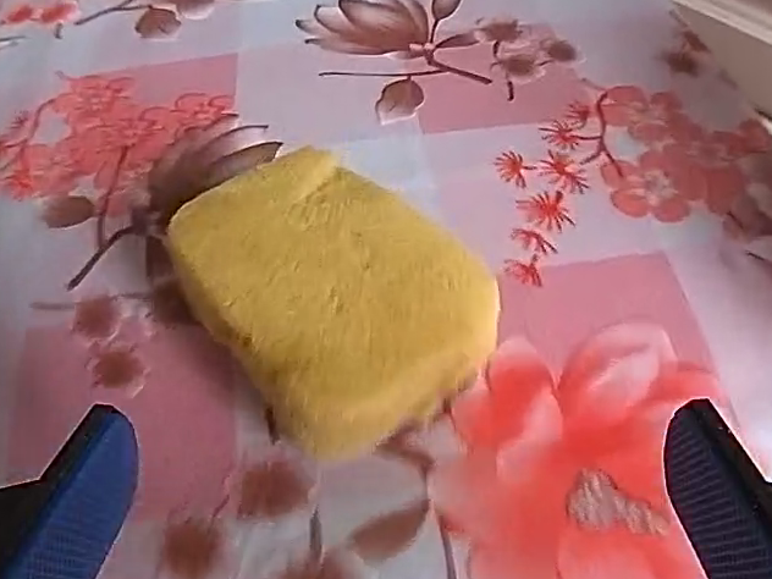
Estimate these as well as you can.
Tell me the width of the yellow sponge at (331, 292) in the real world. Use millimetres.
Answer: 49 millimetres.
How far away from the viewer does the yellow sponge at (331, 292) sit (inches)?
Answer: 5.8 inches.
